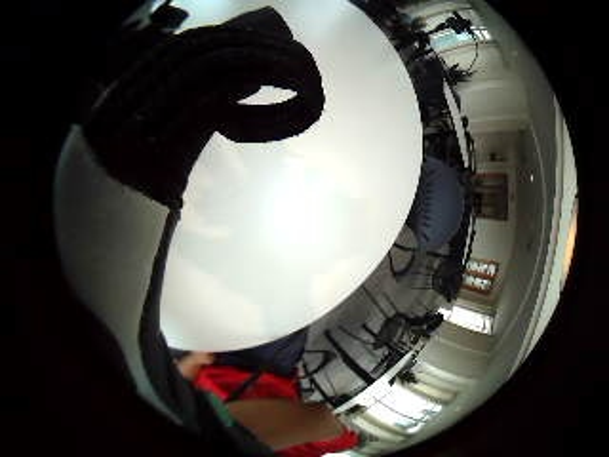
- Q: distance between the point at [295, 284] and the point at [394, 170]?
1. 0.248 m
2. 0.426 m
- 1. 0.248 m
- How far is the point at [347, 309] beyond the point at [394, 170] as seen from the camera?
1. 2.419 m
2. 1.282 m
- 2. 1.282 m
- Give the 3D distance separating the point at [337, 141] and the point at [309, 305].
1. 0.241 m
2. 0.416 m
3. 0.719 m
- 1. 0.241 m
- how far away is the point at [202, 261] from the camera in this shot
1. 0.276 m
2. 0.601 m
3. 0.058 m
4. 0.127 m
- 4. 0.127 m
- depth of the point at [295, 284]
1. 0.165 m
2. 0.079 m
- 1. 0.165 m
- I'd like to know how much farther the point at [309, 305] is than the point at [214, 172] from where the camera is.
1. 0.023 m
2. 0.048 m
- 1. 0.023 m
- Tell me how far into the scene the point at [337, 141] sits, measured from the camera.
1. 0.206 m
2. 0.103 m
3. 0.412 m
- 1. 0.206 m
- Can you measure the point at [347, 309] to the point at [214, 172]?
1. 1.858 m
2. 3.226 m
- 1. 1.858 m
